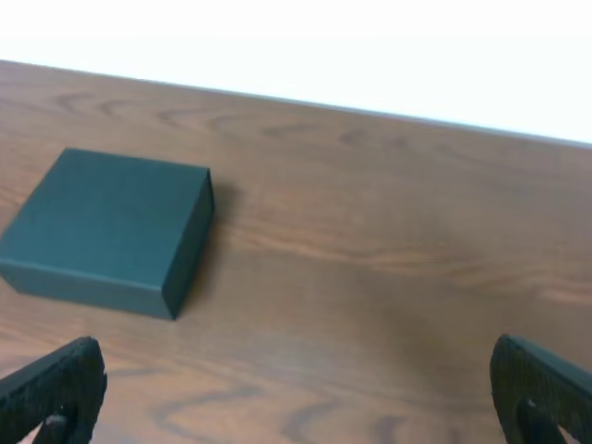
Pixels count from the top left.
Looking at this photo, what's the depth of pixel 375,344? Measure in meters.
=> 0.475 m
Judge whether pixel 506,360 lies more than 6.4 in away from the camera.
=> No
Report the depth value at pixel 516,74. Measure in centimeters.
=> 67.1 cm
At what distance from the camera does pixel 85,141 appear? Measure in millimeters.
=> 665 mm
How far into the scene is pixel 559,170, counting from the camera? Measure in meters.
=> 0.682 m
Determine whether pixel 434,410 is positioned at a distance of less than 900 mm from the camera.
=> Yes
